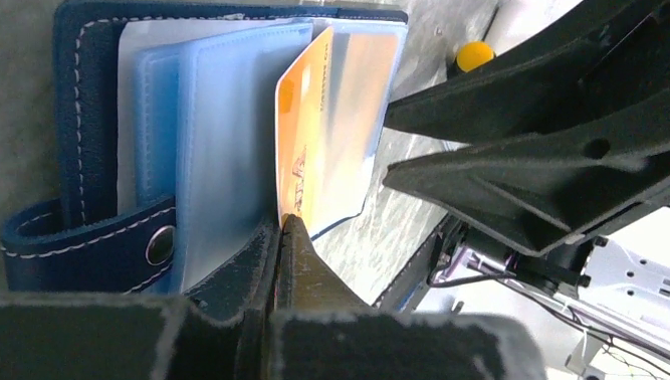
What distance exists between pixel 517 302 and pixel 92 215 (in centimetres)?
104.2

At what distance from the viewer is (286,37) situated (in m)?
0.12

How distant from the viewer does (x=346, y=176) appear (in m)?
0.20

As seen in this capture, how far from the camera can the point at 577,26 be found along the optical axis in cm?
18.5

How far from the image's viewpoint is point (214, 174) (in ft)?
0.37

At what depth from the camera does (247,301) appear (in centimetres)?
7.7

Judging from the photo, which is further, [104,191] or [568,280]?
[568,280]

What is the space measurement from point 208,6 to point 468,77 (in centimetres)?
13.7

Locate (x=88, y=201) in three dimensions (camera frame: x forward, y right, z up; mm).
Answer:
(91, -54, -3)

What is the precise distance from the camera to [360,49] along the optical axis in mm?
168

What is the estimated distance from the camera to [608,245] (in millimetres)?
481

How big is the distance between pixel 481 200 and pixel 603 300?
36.2cm

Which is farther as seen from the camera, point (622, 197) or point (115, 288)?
point (622, 197)

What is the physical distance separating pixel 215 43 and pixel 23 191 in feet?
0.17

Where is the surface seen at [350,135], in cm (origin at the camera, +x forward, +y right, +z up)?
(18.7, 0.6, 2.4)

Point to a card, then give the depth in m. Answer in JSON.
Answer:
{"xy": [304, 130], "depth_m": 0.148}

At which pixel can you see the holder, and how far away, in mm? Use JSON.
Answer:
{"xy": [94, 39], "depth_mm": 79}

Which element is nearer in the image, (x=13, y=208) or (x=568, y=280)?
(x=13, y=208)

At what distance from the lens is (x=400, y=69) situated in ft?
0.73
